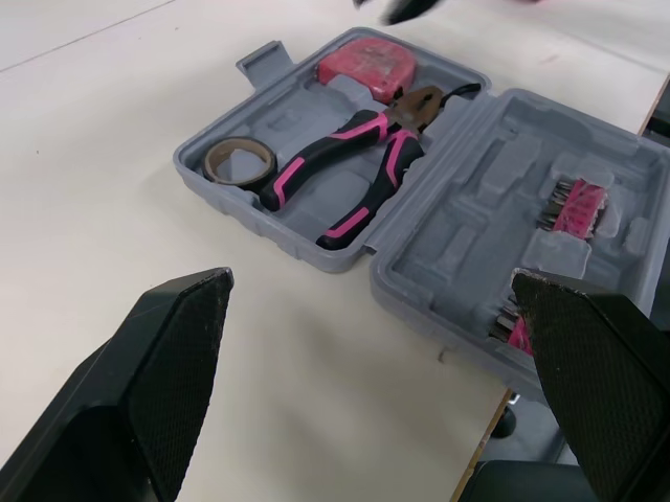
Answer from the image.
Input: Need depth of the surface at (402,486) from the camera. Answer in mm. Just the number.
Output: 156
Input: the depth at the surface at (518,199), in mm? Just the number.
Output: 238
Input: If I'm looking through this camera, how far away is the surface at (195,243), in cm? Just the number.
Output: 21.5
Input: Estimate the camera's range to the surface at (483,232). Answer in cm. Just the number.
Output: 22.4
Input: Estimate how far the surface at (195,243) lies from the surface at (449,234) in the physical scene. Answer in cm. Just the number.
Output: 13.5
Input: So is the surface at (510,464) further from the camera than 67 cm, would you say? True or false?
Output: false
